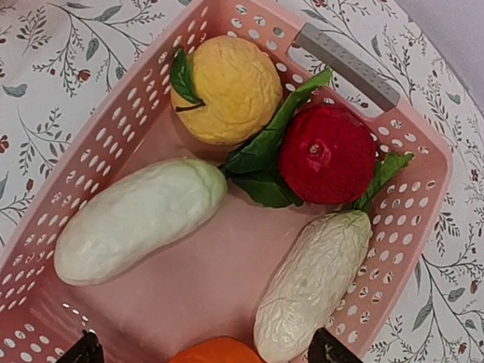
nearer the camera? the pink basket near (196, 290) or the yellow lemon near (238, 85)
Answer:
The yellow lemon.
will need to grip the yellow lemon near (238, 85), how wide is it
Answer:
Roughly 0.068 metres.
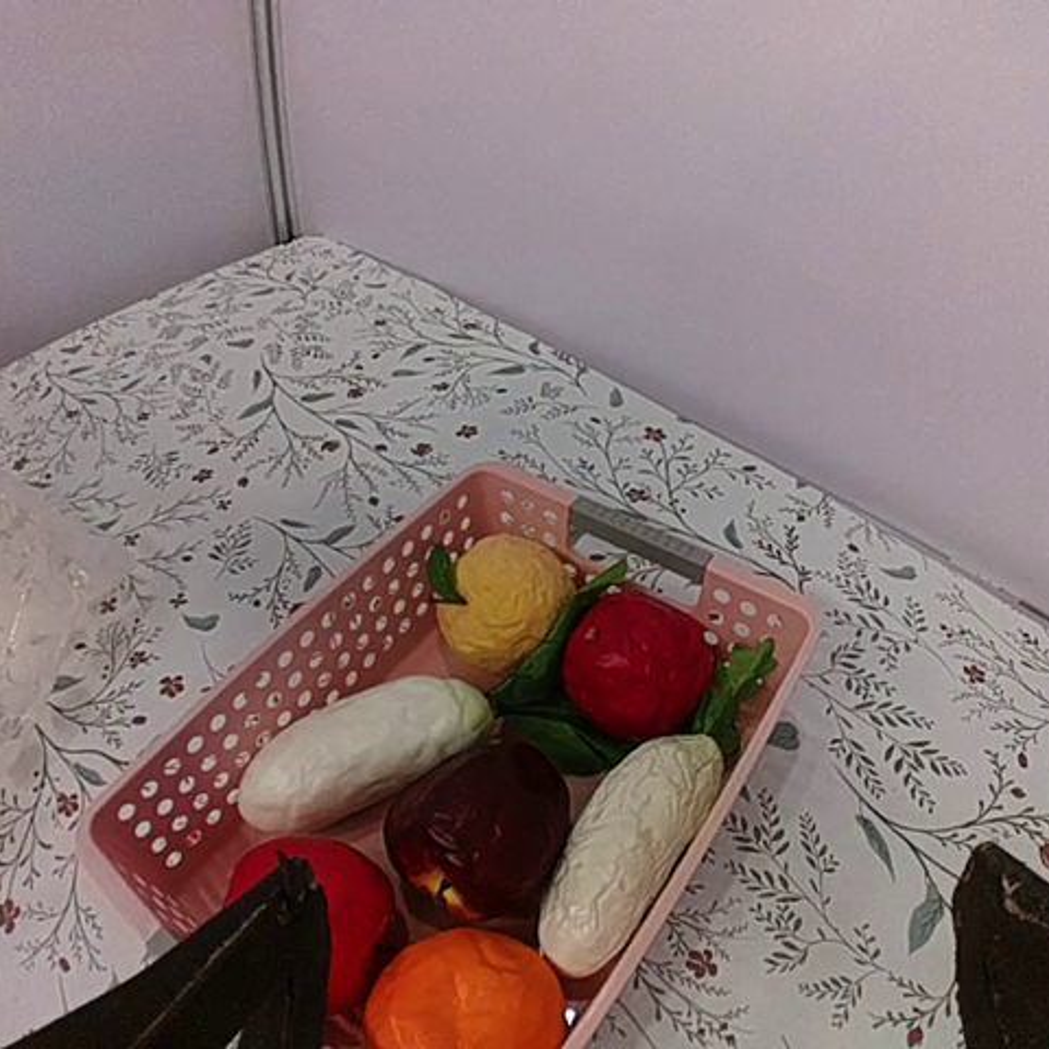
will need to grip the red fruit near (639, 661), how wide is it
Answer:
Roughly 0.068 metres.
